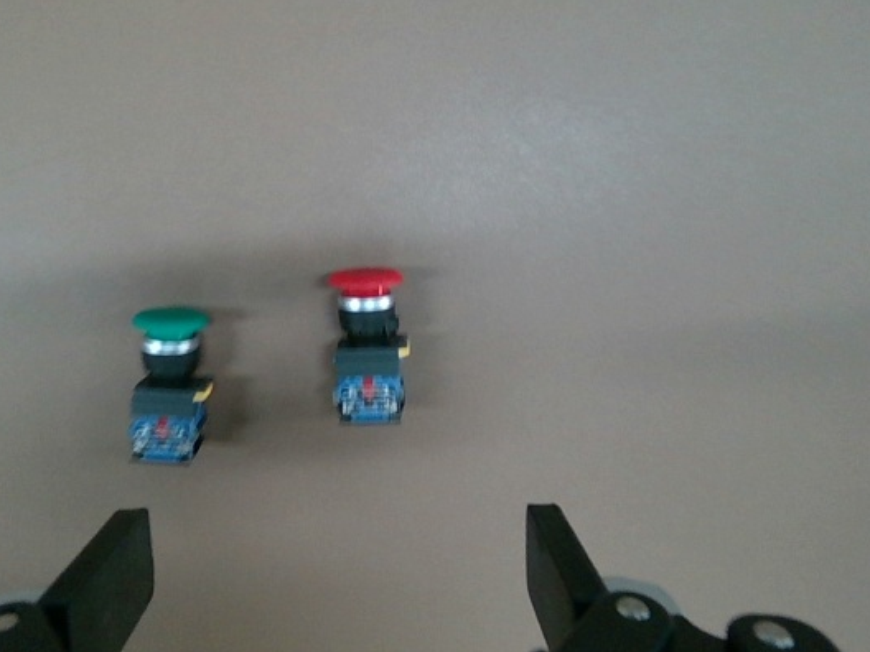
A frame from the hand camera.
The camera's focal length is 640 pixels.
claw tip to the red cap seen at 368,282 distance:
6.8 in
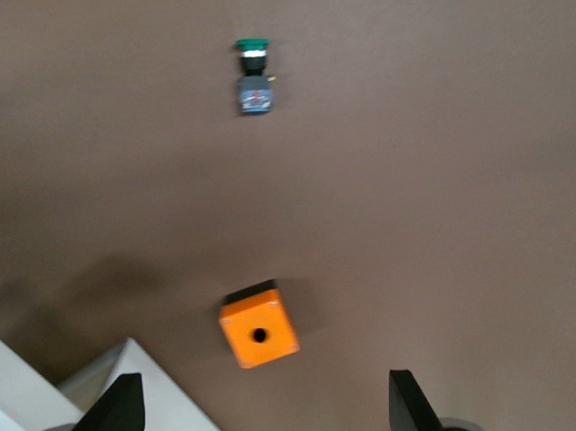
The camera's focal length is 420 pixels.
claw tip to the orange box seen at 262,337 distance:
14.8 in
